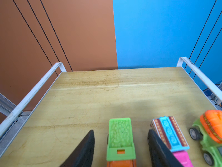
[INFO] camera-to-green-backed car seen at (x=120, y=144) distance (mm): 89
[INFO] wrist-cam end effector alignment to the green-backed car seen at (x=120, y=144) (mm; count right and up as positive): 0, -3
